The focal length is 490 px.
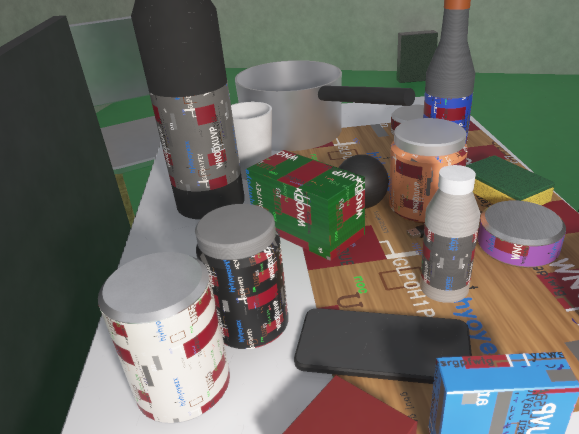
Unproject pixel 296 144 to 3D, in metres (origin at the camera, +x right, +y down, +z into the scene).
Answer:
(0.012, -0.112, 0.769)

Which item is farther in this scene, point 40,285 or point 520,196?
point 40,285

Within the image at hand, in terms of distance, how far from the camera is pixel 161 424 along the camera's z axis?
0.377m

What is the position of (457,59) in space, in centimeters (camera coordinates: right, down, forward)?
(20.0, -18.7, 57.7)

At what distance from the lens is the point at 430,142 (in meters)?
0.524

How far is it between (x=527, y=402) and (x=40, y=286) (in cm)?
58.1

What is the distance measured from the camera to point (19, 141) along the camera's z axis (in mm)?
640

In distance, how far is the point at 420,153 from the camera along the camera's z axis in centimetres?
52.8

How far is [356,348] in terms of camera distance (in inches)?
16.14

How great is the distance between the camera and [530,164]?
2473 mm

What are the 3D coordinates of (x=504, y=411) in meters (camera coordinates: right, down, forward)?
(0.132, 0.119, 0.293)

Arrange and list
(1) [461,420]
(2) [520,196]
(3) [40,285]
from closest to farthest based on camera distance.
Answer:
(1) [461,420], (2) [520,196], (3) [40,285]

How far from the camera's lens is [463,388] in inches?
11.27

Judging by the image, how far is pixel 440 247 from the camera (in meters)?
0.429

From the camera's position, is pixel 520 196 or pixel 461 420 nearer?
pixel 461 420

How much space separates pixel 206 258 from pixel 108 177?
64.1 centimetres

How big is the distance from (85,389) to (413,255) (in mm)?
333

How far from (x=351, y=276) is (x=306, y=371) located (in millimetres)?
130

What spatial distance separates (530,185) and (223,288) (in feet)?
1.306

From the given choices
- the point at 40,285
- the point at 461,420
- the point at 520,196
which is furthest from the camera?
the point at 40,285

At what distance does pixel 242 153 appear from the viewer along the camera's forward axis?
677mm
